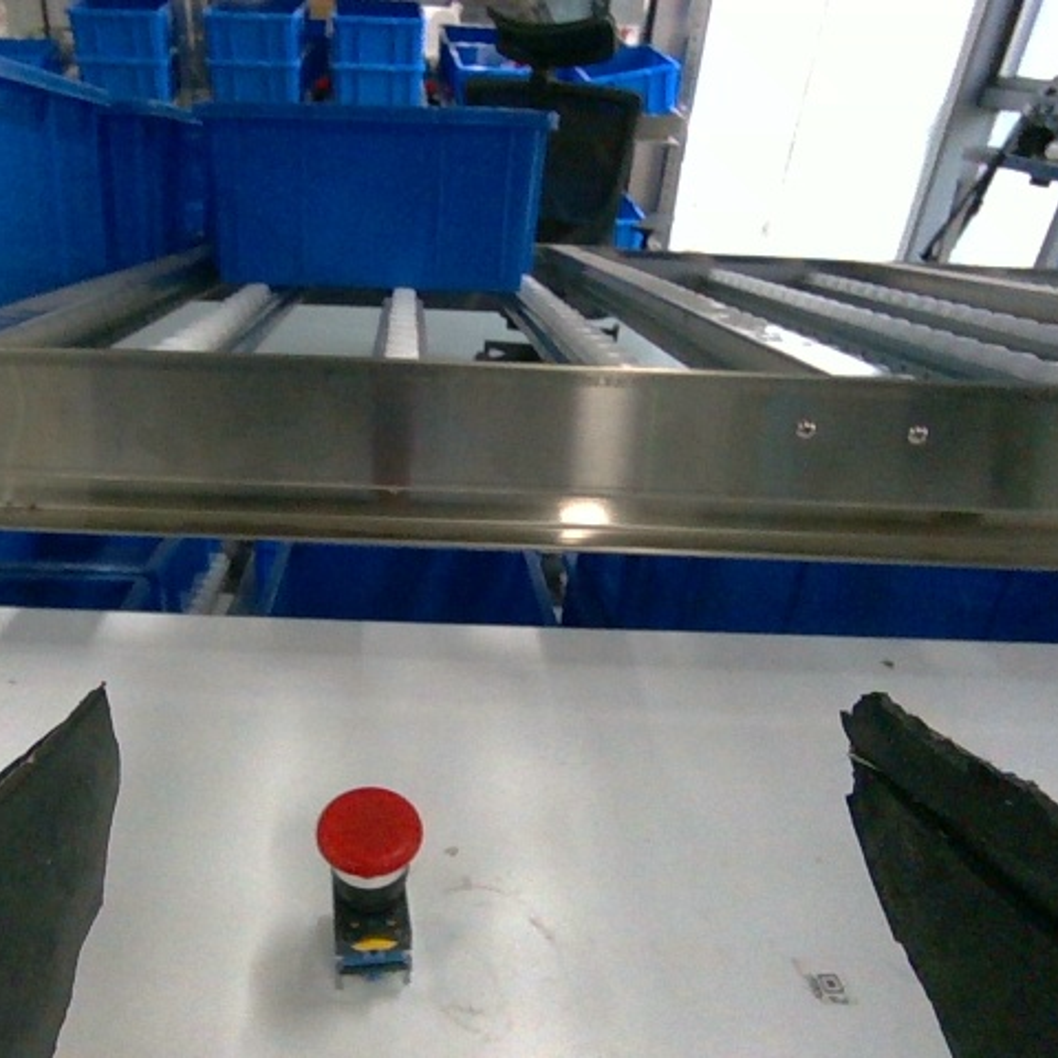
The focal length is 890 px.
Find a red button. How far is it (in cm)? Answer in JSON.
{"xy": [371, 827], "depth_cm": 31.1}
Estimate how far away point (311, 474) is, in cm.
44.6
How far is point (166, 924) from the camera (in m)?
0.355
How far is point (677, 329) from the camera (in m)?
0.698
